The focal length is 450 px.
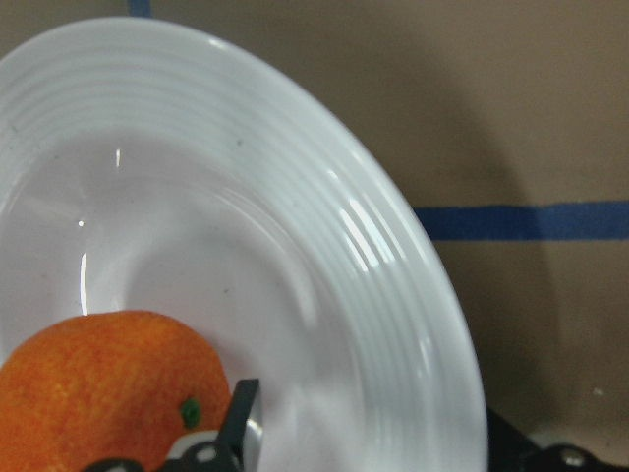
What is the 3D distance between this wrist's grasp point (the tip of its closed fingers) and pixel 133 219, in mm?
102

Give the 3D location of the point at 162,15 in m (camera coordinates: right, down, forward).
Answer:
(-0.054, -0.074, 0.154)

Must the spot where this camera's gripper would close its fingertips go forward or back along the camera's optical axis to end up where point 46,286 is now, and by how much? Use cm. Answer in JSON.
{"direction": "forward", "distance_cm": 2.5}

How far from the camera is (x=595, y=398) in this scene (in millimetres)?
123

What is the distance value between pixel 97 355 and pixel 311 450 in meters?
0.077

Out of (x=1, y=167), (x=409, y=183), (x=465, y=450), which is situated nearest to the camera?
(x=465, y=450)

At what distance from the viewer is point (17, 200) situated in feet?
0.553

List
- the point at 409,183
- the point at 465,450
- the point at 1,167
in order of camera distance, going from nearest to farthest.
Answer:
1. the point at 465,450
2. the point at 409,183
3. the point at 1,167

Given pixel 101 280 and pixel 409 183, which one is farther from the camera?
pixel 101 280

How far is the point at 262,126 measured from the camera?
0.374 ft

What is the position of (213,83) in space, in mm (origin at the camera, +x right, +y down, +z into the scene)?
(-27, -39, 117)

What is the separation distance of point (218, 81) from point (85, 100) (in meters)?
0.052

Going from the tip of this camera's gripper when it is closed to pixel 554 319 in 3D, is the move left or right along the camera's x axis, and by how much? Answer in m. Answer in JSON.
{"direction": "right", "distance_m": 0.053}

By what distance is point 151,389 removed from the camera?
0.419 ft

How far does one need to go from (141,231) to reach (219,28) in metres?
0.076

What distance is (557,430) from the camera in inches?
5.06

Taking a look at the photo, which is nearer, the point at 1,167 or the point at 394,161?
the point at 394,161

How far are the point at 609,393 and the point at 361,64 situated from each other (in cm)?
11.3

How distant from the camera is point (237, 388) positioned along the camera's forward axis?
144mm

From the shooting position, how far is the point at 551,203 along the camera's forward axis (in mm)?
117

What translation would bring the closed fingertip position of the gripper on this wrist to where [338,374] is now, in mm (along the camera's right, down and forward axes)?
(-5, -17, -21)

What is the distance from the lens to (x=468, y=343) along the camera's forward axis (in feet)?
0.340

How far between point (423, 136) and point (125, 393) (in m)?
0.108

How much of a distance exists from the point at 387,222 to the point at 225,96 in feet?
0.173

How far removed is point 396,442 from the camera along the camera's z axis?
0.402ft

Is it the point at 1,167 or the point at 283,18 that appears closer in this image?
the point at 283,18

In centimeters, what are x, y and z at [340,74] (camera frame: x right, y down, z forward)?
(0.6, -4.6, 13.3)
